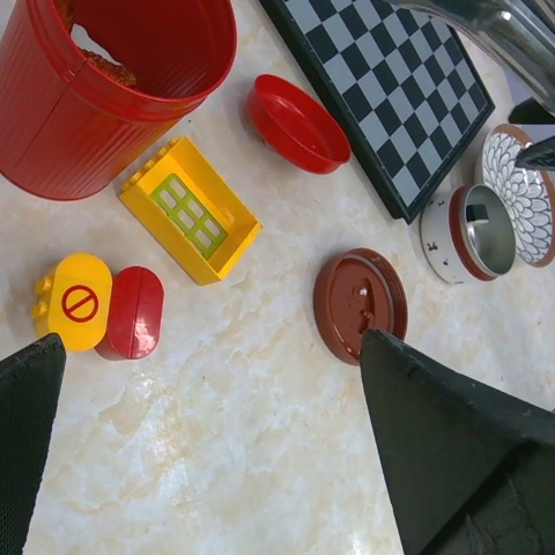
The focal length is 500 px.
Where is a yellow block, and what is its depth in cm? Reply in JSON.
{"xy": [68, 315], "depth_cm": 31.1}
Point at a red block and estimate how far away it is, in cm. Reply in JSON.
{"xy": [130, 341], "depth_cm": 32.9}
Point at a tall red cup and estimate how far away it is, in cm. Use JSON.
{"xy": [68, 124], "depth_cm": 25.4}
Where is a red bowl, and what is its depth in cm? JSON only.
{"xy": [303, 126], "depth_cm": 49.6}
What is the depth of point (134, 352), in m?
0.329
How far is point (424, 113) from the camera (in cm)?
60.3
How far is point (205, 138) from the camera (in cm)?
43.5
